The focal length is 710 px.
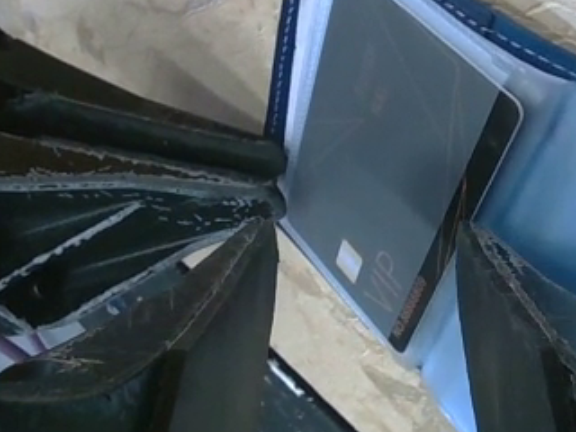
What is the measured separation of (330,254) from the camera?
0.195 meters

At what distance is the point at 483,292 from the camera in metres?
0.113

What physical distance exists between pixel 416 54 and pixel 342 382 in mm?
127

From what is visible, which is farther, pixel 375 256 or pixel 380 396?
pixel 380 396

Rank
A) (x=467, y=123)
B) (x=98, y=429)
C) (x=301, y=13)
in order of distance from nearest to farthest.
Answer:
(x=98, y=429) < (x=467, y=123) < (x=301, y=13)

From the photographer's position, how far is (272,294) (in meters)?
0.148

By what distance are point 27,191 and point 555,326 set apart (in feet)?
0.417

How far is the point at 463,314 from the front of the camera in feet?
0.450

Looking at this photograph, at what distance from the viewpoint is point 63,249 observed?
0.188 m

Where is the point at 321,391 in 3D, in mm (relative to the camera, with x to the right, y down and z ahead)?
(12, 59, 246)

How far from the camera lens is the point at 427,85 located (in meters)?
0.140

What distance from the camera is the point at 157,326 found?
0.093m

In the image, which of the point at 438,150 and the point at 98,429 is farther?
the point at 438,150

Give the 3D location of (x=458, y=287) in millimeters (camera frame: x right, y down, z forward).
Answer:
(36, 15, 150)

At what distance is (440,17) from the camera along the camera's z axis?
132 millimetres

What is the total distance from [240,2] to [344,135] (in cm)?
5.5

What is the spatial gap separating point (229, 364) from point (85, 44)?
0.214 m

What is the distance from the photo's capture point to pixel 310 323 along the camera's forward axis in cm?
23.4

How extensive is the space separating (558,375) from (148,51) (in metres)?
0.206

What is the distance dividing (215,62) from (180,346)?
0.482 ft

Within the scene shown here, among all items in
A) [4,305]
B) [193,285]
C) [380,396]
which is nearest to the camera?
[193,285]

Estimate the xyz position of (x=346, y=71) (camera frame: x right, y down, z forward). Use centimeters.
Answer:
(1.3, -3.3, 16.0)

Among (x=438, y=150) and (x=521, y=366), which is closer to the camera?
(x=521, y=366)
